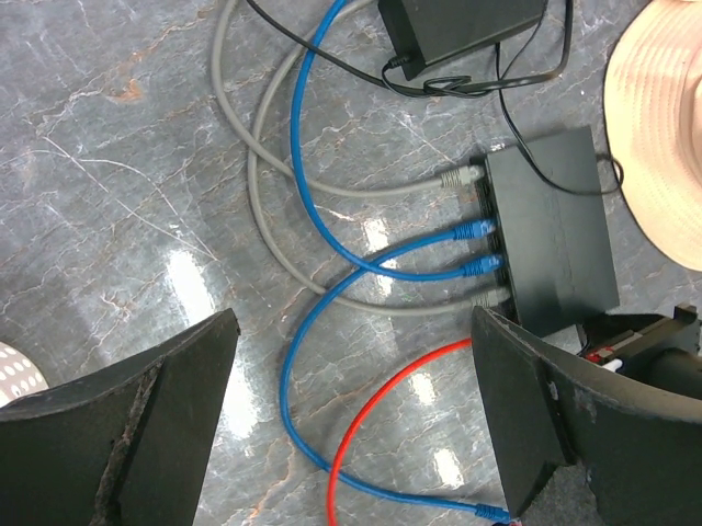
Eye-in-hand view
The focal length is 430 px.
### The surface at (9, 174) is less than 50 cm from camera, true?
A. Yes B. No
A

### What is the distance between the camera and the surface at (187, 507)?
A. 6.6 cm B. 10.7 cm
B

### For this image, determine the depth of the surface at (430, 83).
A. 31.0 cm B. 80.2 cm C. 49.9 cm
A

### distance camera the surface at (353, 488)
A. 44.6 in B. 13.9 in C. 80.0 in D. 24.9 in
B

